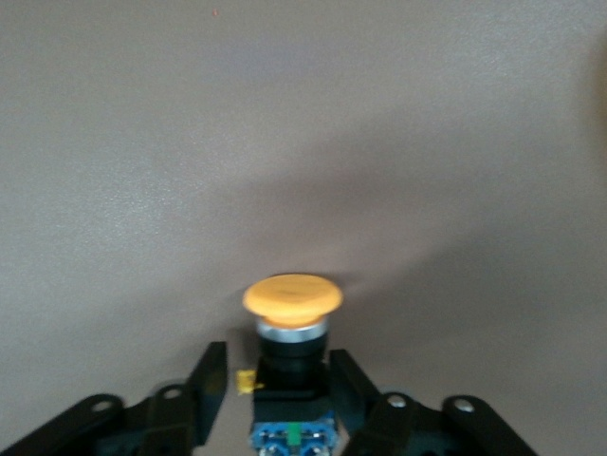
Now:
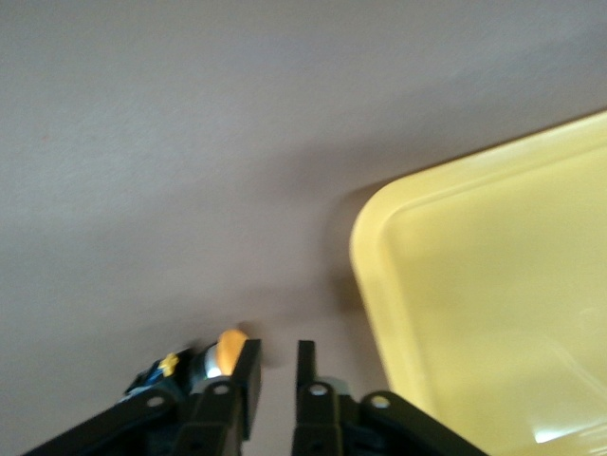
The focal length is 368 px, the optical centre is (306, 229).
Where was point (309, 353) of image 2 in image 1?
on the gripper
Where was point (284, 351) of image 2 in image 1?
[563, 263]
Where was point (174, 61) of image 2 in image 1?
out of view
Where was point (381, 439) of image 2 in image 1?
on the gripper
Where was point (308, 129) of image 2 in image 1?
out of view
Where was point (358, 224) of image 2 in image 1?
out of view
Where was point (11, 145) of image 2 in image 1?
[177, 31]
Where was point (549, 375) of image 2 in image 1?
out of view
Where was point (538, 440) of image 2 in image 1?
out of view
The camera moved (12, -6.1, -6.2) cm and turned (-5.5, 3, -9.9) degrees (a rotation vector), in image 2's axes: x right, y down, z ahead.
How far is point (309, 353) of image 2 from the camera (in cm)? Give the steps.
Same point in image 1: it moves with the camera, so can't triangulate
Depth: about 14.5 cm
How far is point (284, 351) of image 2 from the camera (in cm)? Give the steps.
Same point in image 1: (563, 263)
Lens distortion: small
Without the rotation = (563, 263) rotated by (5.5, -3, 9.9) degrees = (527, 267)
Disparity in x = 527 - 284 = 243 px
Pixels from centre = 527 - 306 = 221 px
Depth = (focal length * move right - pixels from centre * move ahead) / disparity = (368 * 12 - 221 * (-6.2)) / 243 = (4416 - (-1370.2)) / 243 = 5786.2 / 243 = 23.8 cm
